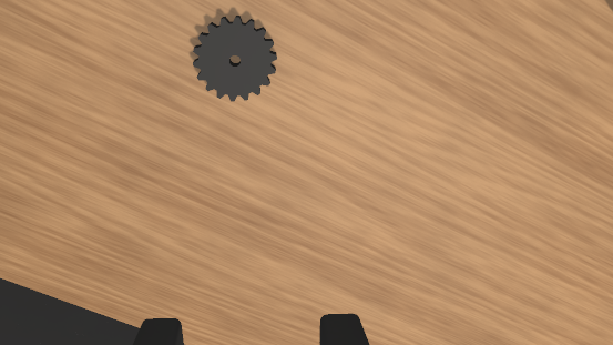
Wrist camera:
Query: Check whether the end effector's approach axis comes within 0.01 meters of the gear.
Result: No
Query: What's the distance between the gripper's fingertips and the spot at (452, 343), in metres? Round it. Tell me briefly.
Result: roughly 0.37 meters
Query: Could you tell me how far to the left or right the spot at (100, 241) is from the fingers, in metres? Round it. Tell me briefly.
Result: 0.13 meters left.
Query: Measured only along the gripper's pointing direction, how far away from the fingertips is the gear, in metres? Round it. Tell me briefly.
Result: 0.21 meters along the approach axis.
